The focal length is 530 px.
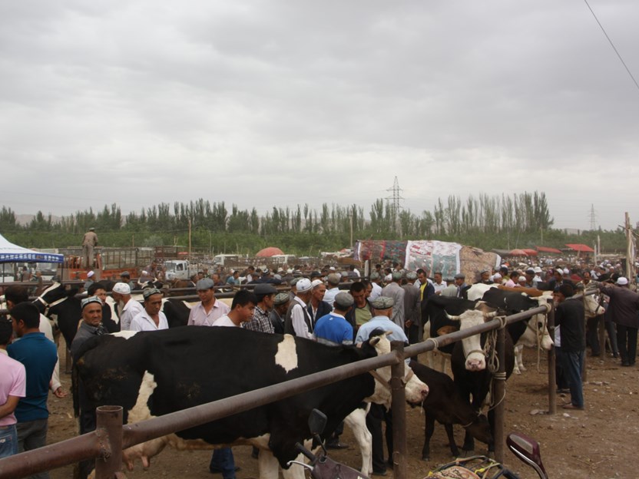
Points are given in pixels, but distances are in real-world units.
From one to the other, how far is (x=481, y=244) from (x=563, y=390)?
7229 cm

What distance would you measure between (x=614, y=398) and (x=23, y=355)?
896cm

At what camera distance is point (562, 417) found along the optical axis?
7958 mm

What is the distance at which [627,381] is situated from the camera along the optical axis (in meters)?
10.2

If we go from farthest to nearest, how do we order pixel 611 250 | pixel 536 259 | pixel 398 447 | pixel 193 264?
pixel 611 250
pixel 536 259
pixel 193 264
pixel 398 447

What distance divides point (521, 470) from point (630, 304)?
7.12m

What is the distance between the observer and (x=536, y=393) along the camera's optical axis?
945 cm

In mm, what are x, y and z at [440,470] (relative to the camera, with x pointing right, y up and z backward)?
(718, -1376, -3160)

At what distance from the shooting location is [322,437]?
465cm

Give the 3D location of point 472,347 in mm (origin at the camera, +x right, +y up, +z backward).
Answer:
(1841, -1298, -6400)

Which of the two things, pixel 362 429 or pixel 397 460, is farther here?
pixel 362 429

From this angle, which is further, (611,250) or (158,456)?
(611,250)

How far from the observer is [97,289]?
8.24 metres

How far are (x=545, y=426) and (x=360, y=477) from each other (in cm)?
575

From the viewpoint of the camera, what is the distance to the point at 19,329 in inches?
173

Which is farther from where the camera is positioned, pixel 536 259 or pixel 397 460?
pixel 536 259

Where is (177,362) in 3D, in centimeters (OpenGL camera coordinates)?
(-121, -105, -447)

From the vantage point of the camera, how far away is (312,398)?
4406 millimetres

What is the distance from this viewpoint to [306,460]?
474cm

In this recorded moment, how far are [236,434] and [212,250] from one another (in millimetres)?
54127

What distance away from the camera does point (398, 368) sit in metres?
3.58

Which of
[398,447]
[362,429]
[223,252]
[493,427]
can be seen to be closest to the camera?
[398,447]

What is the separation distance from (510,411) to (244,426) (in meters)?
5.55
